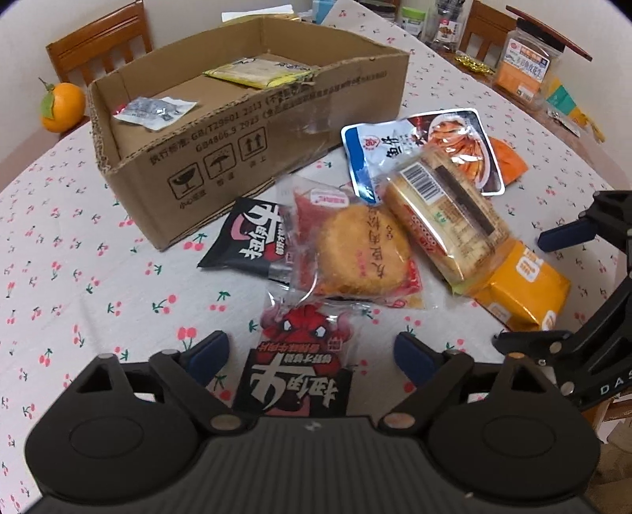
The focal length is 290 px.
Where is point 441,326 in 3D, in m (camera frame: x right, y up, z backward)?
(0.077, -0.036, -0.162)

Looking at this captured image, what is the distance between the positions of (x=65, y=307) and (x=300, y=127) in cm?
22.0

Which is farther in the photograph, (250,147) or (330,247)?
(250,147)

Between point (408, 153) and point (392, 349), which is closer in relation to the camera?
point (392, 349)

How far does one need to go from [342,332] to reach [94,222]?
22.2 cm

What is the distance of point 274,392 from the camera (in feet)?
0.416

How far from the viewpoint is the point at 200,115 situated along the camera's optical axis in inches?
9.79

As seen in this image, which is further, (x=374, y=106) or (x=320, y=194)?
(x=374, y=106)

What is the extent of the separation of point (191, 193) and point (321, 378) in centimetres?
13.1

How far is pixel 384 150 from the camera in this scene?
203 millimetres

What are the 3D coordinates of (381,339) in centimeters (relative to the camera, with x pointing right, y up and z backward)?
(3.9, -4.1, -15.9)

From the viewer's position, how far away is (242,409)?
0.123 m

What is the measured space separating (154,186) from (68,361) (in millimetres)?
134

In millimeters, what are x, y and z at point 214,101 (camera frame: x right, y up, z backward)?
(-104, 173, -264)

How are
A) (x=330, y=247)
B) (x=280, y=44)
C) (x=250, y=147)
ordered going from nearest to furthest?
(x=330, y=247)
(x=250, y=147)
(x=280, y=44)

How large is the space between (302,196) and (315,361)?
3.39 inches

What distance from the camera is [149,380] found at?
0.082m

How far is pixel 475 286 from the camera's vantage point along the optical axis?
0.521 feet

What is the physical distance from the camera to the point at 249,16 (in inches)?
13.66

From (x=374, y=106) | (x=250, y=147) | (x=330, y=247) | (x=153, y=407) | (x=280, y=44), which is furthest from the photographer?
(x=280, y=44)

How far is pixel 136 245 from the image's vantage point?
0.188 m

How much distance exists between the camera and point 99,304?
164 millimetres

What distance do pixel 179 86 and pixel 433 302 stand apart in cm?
37.6
